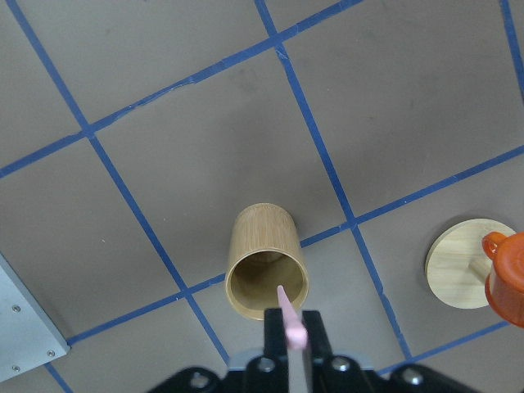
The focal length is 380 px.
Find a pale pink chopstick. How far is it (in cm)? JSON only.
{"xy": [295, 331], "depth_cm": 14.5}
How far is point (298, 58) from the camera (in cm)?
41.7
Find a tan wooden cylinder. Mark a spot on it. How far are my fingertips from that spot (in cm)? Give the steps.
Where the fingertips would meet: pixel (291, 333), depth ≈ 16.0 cm
Tan wooden cylinder: pixel (266, 259), depth ≈ 45.9 cm
Forward = object depth - fingertip depth = 45.9 - 16.0 = 29.9 cm
Right of the fingertips ≈ -0.8 cm
Down from the fingertips ≈ 1.9 cm
Distance = sqrt(forward^2 + right^2 + down^2) = sqrt(29.9^2 + (-0.8)^2 + 1.9^2) = 30.0 cm
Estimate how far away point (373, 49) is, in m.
0.41
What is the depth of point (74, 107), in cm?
43.1
